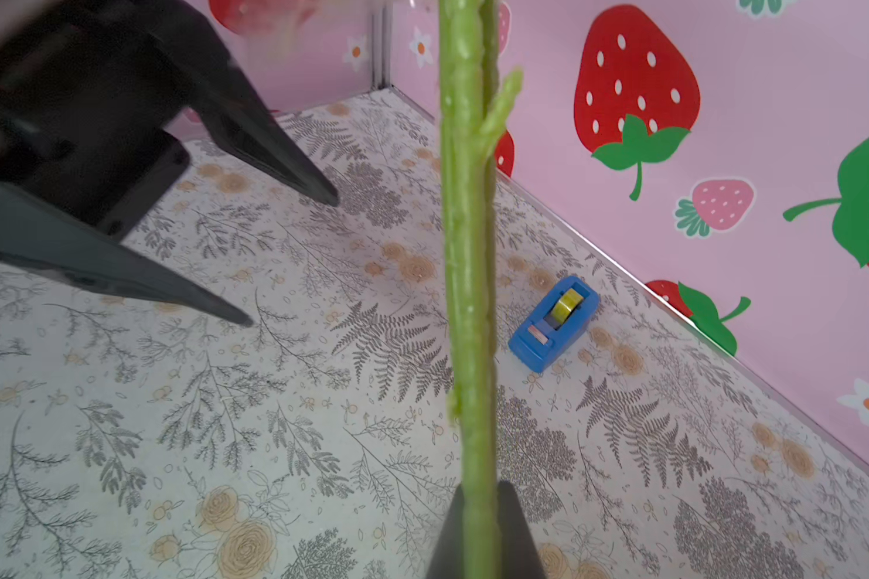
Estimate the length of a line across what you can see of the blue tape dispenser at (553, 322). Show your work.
True size ≈ 5.8 cm
Endpoints: (536, 307), (574, 341)
Size in the image = √((574 − 536)² + (341 − 307)²) = 51 px
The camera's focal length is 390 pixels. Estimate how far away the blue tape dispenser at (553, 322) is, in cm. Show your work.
Depth = focal length × true size ÷ size in the image = 390 × 5.8 ÷ 51 = 44.4 cm
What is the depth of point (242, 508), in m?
0.329
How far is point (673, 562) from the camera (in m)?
0.373
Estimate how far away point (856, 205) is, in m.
0.409
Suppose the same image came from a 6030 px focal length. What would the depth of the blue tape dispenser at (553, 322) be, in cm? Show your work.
Depth = focal length × true size ÷ size in the image = 6030 × 5.8 ÷ 51 = 685.8 cm
